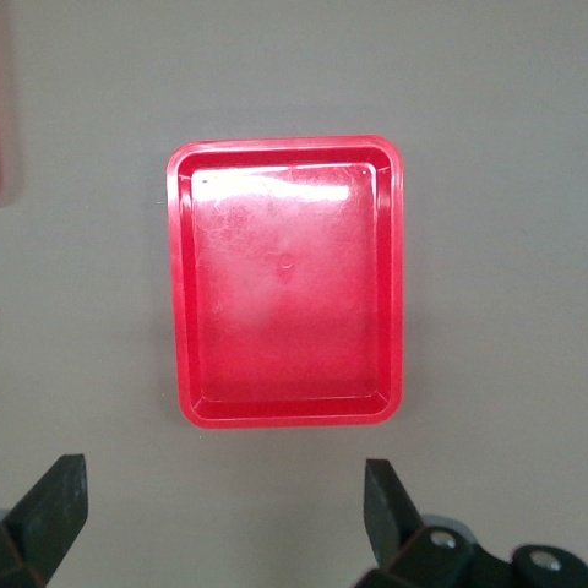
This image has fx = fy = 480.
The remaining forward travel before the fingers are even with the tray at x=287, y=226 is 0.41 m.
You point straight at the tray at x=287, y=226 after moving 0.04 m to the right and 0.10 m up.
